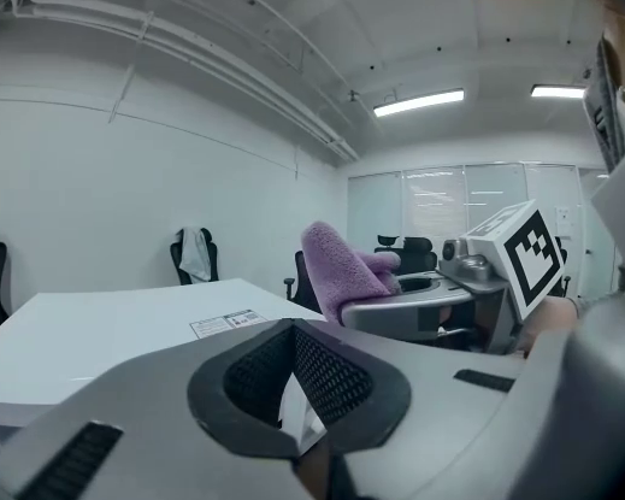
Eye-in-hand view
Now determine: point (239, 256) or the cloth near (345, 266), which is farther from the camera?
Point (239, 256) is further.
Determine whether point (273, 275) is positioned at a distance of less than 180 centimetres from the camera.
No
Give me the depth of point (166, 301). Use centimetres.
Close to 23.9 centimetres.
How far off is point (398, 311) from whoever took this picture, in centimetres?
Approximately 13.1 centimetres.
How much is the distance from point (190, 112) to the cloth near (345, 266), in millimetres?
Approximately 2268 millimetres.
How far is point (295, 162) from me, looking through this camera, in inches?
About 108.2 inches from the camera.
